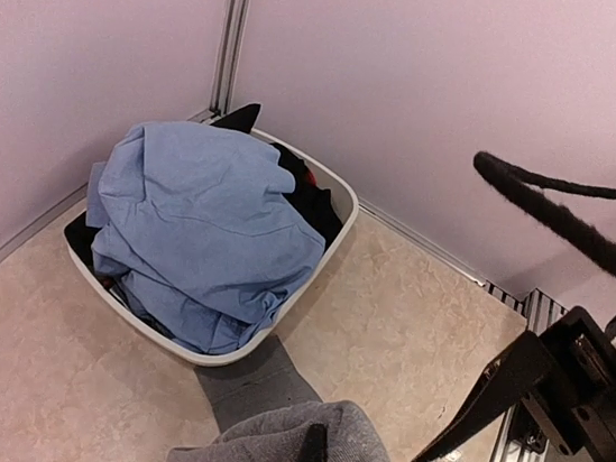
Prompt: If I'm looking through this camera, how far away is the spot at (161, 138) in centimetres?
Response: 41.2

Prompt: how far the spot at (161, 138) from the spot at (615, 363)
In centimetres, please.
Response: 44.0

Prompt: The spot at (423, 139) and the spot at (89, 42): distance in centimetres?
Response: 52.7

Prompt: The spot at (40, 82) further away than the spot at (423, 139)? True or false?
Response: False.

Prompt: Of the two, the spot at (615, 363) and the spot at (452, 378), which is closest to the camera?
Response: spot at (615, 363)

